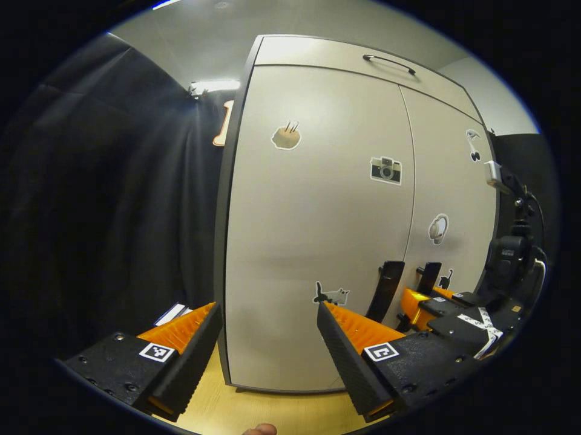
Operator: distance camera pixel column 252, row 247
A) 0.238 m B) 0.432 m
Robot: A)
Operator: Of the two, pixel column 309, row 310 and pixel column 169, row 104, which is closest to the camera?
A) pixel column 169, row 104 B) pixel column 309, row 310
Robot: B)
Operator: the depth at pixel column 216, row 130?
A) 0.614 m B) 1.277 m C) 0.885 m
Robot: C)
